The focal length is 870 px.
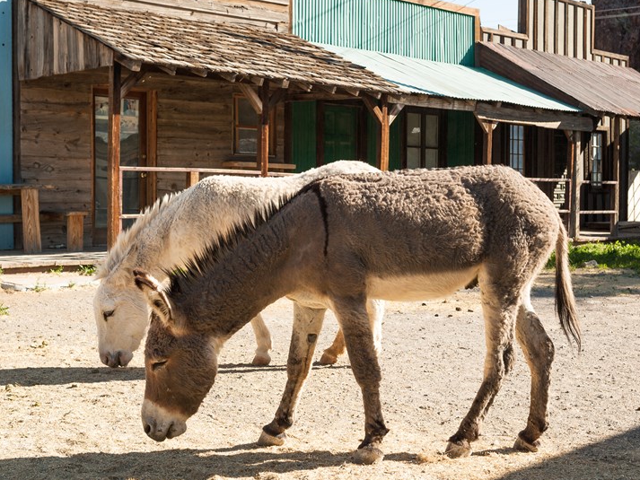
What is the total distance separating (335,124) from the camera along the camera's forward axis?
700 inches

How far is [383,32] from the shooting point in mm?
18196

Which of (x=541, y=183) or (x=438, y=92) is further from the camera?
(x=541, y=183)

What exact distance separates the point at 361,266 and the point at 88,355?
139 inches

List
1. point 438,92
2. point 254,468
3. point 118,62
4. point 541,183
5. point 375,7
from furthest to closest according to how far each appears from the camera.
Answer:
point 541,183
point 375,7
point 438,92
point 118,62
point 254,468

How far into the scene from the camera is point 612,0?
4311cm

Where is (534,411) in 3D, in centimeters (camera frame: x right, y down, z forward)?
(113, 90, 460)

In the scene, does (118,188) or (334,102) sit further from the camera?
(334,102)

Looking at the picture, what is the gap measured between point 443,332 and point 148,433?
4478 millimetres

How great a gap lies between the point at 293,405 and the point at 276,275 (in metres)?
0.80

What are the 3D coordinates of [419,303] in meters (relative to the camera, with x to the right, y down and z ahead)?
(1.14, 0.73, 9.95)

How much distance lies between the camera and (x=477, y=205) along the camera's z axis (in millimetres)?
4554

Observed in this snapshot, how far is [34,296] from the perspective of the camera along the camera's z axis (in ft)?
32.3

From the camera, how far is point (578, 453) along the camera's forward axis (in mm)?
4524

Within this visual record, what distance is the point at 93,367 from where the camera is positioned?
6.63 m

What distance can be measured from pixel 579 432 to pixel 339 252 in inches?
70.6

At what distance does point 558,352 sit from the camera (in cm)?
716

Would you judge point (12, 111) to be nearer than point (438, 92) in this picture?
Yes

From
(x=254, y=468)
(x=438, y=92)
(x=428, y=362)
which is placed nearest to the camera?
(x=254, y=468)

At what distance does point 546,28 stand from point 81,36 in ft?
45.3

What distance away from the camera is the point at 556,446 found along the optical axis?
4652mm

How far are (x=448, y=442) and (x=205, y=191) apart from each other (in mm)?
2046

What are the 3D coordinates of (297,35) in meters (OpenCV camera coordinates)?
(-0.43, -3.89, 16.50)
